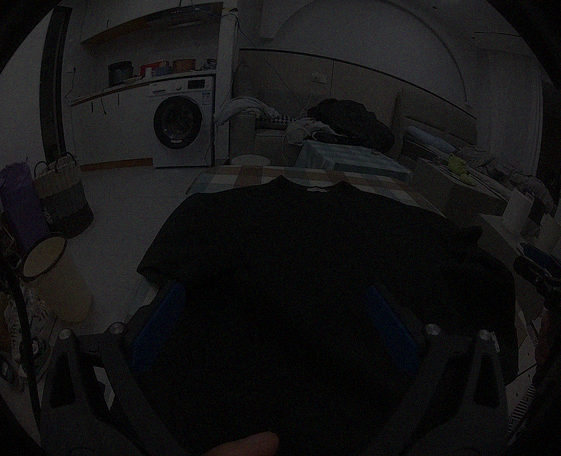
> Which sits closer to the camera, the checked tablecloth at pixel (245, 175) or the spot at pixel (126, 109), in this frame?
the checked tablecloth at pixel (245, 175)
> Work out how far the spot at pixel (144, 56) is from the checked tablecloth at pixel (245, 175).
~3.18 m
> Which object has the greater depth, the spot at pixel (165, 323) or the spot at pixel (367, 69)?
the spot at pixel (367, 69)
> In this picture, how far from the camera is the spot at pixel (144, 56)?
~2.03 m
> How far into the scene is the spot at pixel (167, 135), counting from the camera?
~2.09 m
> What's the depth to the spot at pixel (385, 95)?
~2.53 m
